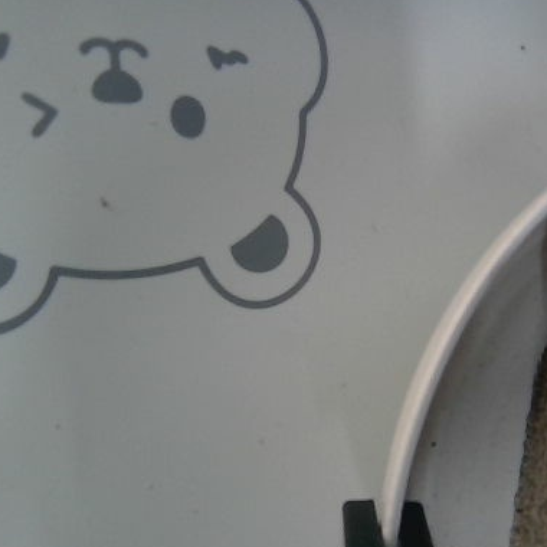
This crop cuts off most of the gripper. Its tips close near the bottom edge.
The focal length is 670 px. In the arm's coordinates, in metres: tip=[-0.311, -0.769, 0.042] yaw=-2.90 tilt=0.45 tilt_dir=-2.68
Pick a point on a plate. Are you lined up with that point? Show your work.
Plate: at (458, 444)
Where the gripper would land: (318, 503)
Error right in the image ≈ 0.037 m
Error up in the image ≈ 0.016 m
Image right, in the arm's axes = (cos(yaw), sin(yaw)) = (cos(-2.90), sin(-2.90)) = (-0.971, -0.239)
Image up, in the arm's axes = (-sin(yaw), cos(yaw)) = (0.239, -0.971)
Move = error right * image right + error up * image up = 0.037 * (-0.971, -0.239) + 0.016 * (0.239, -0.971) = (-0.032, -0.024) m
Target = tip + move = (-0.311, -0.769) + (-0.032, -0.024) = (-0.343, -0.793) m
Distance to move = sqrt((-0.032)^2 + (-0.024)^2) = 0.040 m
Lined up (within 0.02 m)? 0.040 >= 0.02, so no
